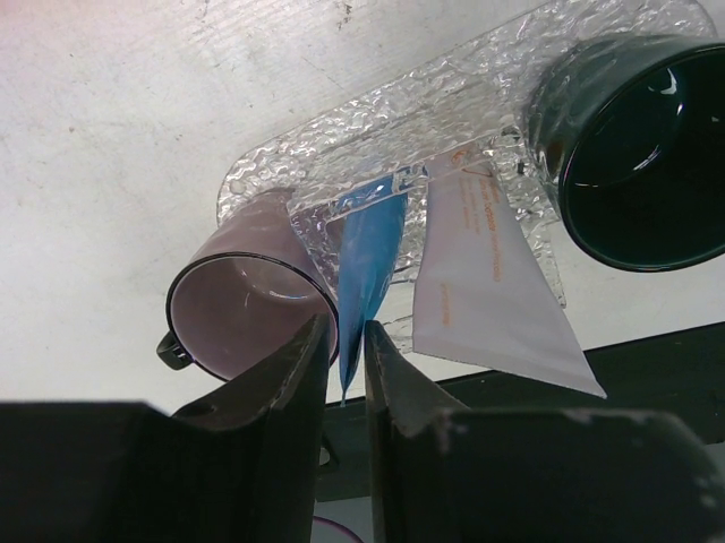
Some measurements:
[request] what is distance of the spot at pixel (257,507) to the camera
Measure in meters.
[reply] 0.064 m
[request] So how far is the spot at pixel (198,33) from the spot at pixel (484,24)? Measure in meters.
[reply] 0.147 m
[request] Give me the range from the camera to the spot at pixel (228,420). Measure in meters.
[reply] 0.066 m
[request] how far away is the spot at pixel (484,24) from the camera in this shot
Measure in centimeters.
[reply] 22.0 cm
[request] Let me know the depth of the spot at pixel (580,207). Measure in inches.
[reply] 8.8 in
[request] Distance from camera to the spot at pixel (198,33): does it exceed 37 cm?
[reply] no
